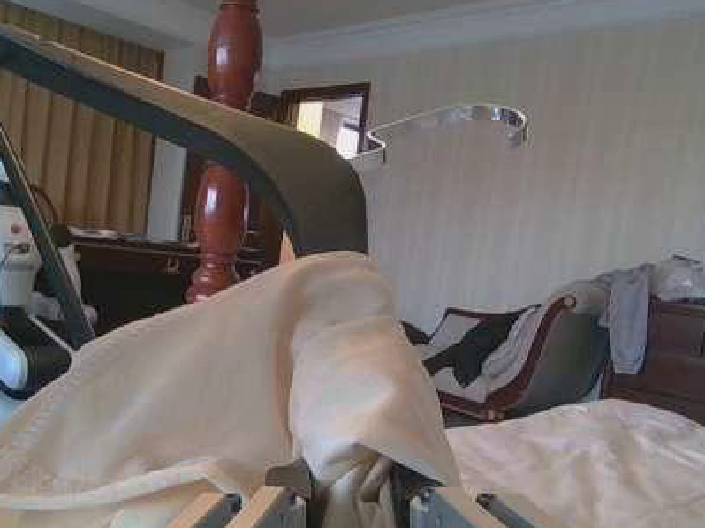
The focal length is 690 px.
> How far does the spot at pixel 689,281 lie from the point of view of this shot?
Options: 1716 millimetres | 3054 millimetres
3054 millimetres
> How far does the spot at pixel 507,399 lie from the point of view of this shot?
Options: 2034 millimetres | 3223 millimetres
3223 millimetres
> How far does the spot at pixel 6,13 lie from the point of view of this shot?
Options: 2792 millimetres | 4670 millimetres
4670 millimetres
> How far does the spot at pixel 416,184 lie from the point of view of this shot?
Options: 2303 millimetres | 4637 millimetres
4637 millimetres
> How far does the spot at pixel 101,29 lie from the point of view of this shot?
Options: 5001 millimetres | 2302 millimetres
5001 millimetres
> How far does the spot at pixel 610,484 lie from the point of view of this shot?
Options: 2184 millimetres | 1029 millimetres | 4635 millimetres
1029 millimetres
